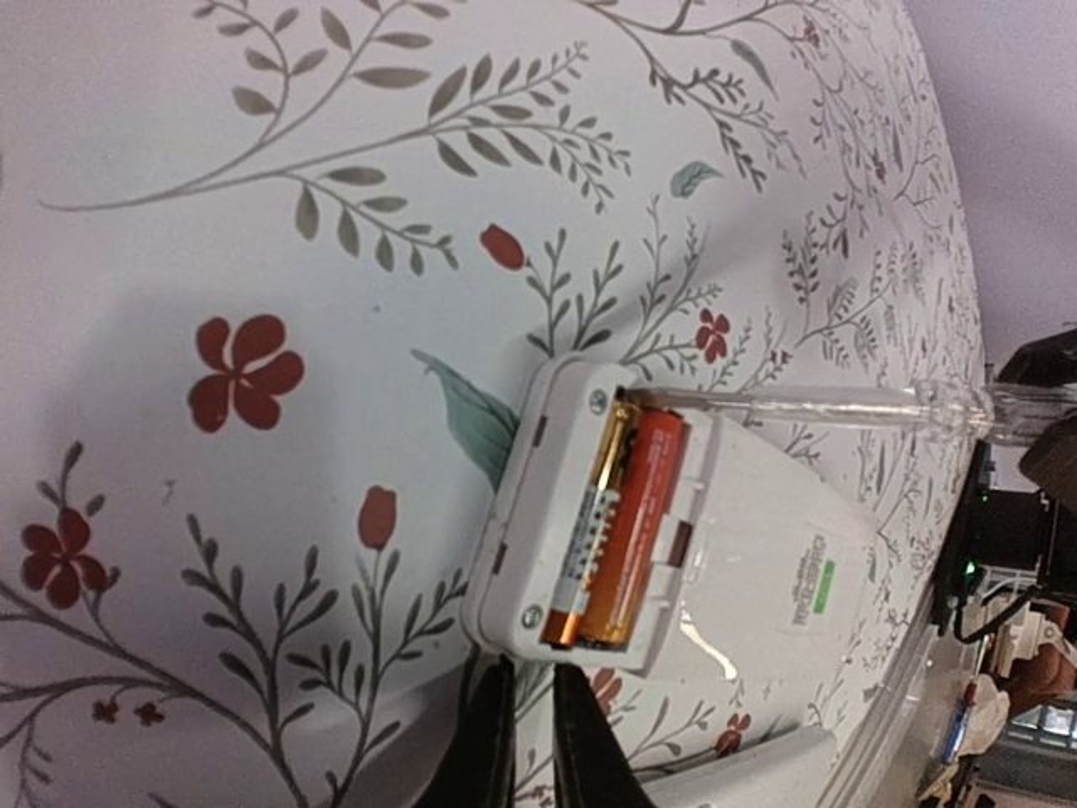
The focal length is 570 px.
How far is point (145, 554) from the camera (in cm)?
6.2
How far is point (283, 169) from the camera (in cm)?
7.2
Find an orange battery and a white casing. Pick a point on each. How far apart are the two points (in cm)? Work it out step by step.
Orange battery: at (618, 588), depth ≈ 9.5 cm
White casing: at (719, 615), depth ≈ 11.0 cm
Offset across the image ≈ 2.7 cm
Depth offset = 11.0 − 9.5 = 1.5 cm
Distance = √(offset across the image² + depth offset²) = √(2.7² + 1.5²) = 3.1 cm
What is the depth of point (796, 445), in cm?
16.3
